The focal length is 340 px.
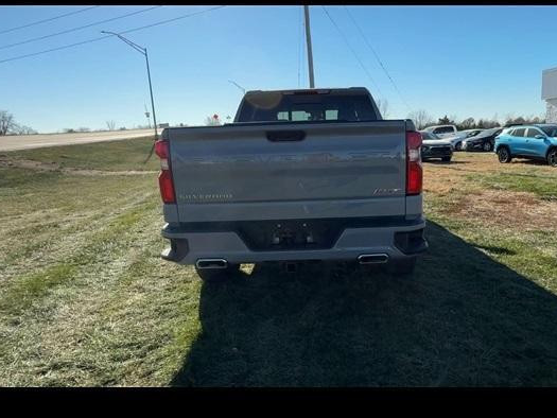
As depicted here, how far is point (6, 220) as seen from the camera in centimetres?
778

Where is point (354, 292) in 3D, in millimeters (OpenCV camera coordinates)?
(789, 852, 3469)

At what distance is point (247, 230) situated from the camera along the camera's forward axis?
2758 mm

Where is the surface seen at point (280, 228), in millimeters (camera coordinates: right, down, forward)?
(22, 156, 2727)

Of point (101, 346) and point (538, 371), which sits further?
point (101, 346)

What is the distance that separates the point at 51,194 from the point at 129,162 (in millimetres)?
12163

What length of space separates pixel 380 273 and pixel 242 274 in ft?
5.23

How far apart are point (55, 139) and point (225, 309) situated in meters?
43.1

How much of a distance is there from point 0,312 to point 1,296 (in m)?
0.46

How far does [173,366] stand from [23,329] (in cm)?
169

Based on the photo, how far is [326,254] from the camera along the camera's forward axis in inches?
104

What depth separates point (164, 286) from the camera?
155 inches

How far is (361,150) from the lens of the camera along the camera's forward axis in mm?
2538

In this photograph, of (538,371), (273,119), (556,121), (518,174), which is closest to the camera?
(538,371)

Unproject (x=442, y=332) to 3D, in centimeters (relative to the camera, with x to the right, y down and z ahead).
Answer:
(137, 103, 278)

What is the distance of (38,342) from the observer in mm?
3053

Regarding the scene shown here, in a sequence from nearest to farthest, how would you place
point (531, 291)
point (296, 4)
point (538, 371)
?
point (538, 371)
point (296, 4)
point (531, 291)

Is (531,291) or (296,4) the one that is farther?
(531,291)

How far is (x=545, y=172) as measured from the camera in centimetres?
1080

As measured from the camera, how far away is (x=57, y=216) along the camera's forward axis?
7.84 meters

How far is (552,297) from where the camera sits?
317 cm

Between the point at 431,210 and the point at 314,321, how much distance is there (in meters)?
4.72

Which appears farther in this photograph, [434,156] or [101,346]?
[434,156]
